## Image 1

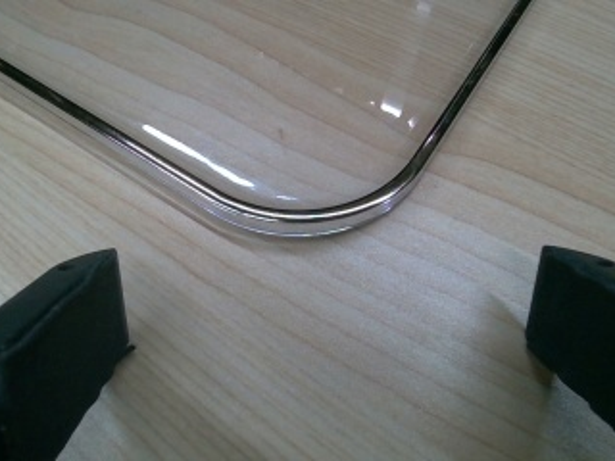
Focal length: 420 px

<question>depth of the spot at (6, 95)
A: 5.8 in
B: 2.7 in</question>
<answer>A</answer>
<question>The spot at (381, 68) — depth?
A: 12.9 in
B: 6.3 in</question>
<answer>B</answer>
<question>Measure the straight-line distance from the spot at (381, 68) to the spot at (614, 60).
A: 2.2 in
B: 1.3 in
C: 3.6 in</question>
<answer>C</answer>
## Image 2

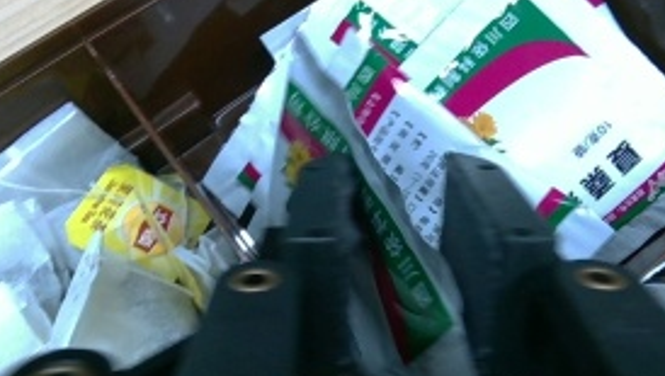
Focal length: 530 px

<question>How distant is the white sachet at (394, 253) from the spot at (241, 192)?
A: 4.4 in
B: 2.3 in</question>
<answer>B</answer>
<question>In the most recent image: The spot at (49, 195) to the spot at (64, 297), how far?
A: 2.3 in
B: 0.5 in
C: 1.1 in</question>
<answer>C</answer>
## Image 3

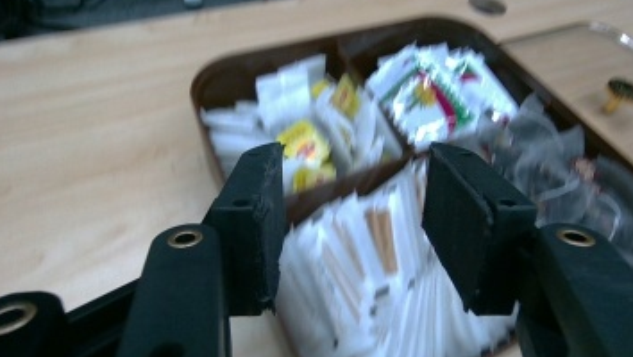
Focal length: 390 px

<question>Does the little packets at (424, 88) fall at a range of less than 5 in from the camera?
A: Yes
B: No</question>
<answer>B</answer>
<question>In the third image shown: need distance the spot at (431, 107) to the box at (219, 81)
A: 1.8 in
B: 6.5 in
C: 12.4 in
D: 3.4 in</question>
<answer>B</answer>
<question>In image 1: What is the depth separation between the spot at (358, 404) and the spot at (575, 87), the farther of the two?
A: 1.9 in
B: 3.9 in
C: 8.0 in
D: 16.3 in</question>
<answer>A</answer>
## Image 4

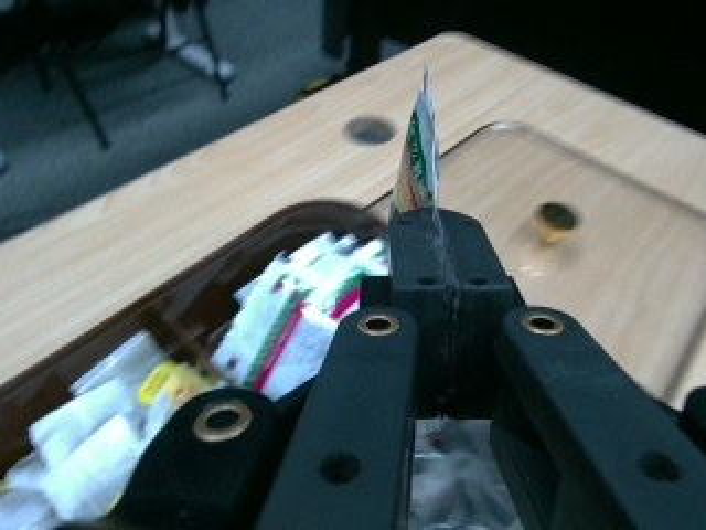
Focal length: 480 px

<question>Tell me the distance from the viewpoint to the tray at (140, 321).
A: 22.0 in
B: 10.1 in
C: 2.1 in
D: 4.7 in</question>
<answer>B</answer>
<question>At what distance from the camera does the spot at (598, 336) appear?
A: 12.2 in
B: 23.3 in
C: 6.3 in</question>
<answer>A</answer>
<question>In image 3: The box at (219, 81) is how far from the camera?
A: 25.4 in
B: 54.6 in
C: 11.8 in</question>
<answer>C</answer>
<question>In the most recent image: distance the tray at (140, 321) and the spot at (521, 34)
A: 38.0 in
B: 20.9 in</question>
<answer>A</answer>
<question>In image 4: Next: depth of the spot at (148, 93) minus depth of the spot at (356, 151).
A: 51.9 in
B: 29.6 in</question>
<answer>A</answer>
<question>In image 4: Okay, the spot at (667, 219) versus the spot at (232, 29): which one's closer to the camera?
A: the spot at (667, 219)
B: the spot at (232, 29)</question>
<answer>A</answer>
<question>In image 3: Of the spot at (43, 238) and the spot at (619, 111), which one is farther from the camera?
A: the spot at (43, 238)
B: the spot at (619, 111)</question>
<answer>B</answer>
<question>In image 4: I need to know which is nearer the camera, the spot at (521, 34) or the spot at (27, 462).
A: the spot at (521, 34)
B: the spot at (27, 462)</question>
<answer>B</answer>
